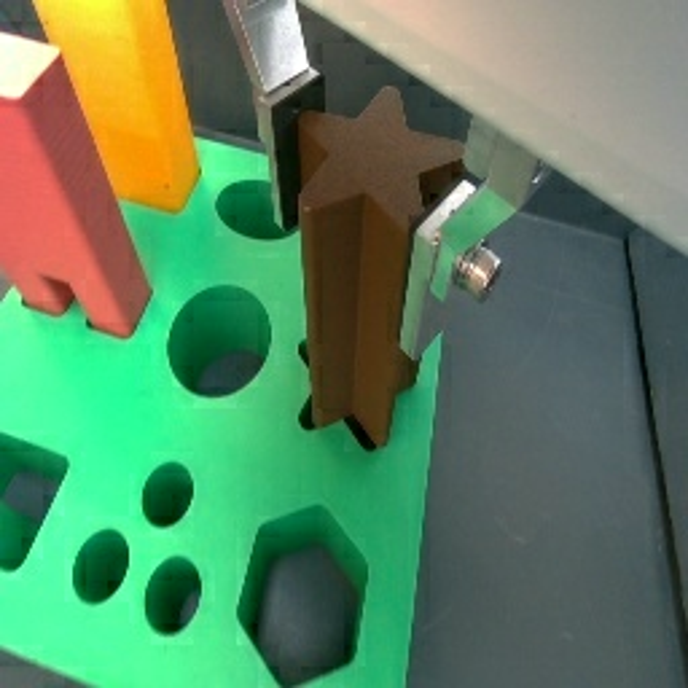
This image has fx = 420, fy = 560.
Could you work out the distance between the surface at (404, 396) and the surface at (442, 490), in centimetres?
About 6.1 centimeters
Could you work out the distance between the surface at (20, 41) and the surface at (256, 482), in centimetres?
About 15.1 centimeters
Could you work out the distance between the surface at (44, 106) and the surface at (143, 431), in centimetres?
About 10.5 centimeters
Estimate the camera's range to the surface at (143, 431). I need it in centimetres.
About 19.3 centimeters
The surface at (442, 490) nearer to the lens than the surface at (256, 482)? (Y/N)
N
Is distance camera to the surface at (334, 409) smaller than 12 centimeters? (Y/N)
N
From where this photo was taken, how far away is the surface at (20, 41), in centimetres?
About 14.5 centimeters
